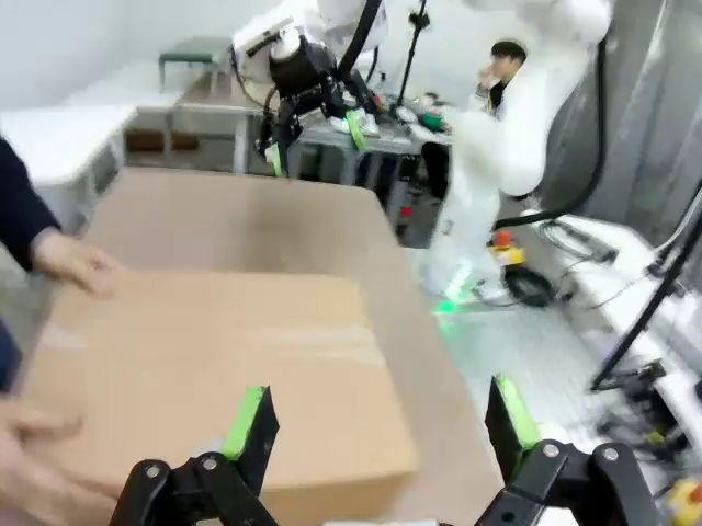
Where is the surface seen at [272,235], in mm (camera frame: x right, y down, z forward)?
(-139, -60, 694)

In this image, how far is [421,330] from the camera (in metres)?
0.576

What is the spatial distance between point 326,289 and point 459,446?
243mm

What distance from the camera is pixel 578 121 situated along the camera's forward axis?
279.9 cm

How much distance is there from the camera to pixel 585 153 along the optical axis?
283.6 cm

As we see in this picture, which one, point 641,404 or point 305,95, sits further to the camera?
point 641,404

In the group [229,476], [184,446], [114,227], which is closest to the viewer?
[229,476]

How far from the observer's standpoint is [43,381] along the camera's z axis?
27.3 cm

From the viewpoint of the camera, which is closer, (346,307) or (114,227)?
(346,307)

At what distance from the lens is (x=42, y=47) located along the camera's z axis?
122.1 centimetres

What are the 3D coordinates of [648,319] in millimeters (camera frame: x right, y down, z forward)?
(453, 77, 483)

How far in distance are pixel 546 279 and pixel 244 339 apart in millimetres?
887

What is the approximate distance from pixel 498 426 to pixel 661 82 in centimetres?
349.5

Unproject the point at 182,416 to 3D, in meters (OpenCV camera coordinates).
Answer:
(-0.136, 0.120, 0.287)

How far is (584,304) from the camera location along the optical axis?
87.3 cm

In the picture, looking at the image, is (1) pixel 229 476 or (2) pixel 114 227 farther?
(2) pixel 114 227

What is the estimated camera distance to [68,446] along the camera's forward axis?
23.6 centimetres

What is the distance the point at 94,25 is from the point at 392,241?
2284mm

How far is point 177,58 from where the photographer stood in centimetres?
156.7

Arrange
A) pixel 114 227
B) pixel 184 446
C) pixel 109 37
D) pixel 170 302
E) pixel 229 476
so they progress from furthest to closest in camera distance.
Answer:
pixel 109 37 > pixel 114 227 > pixel 170 302 > pixel 184 446 > pixel 229 476

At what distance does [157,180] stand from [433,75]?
2.861 m

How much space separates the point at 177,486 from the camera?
0.090 metres

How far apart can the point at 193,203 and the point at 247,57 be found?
0.384 metres
